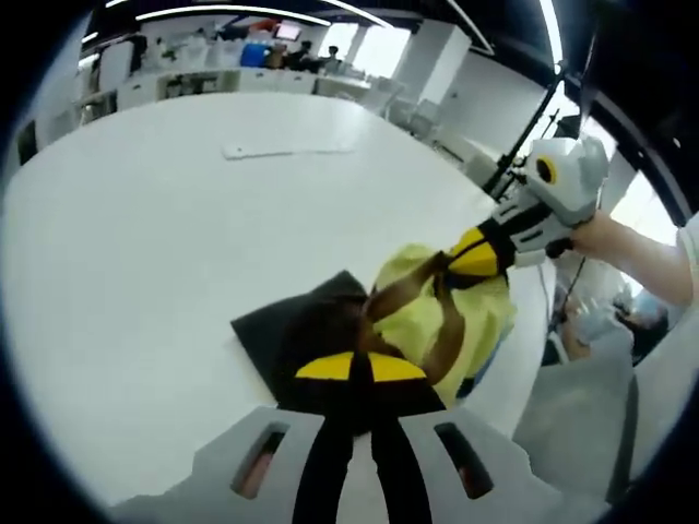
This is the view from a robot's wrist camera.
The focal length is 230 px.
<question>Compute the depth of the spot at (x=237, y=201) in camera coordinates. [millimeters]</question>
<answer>269 millimeters.</answer>
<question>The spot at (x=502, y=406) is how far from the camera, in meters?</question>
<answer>0.194 meters.</answer>
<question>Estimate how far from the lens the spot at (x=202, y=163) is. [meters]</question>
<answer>0.298 meters.</answer>
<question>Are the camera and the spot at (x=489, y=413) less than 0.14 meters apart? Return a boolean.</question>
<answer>False</answer>
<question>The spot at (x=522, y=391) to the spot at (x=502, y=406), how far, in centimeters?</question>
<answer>5.5 centimeters.</answer>
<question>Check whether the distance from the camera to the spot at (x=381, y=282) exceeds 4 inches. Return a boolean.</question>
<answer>True</answer>
